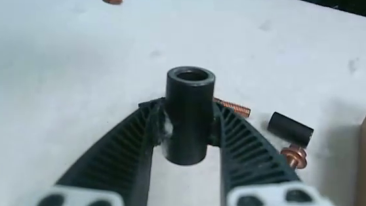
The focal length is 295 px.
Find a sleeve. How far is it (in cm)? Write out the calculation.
Position in the image: (189, 89)
Opposite edges: (187, 165), (191, 66)
Size in the image = sqrt((191 - 187)**2 + (165 - 66)**2) = 99 px
Real size ~ 4.3 cm
Depth = focal length * real size / size in the image = 295 * 4.3 / 99 = 12.8 cm
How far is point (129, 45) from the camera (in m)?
0.34
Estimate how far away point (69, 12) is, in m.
0.39
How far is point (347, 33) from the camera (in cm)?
38.3
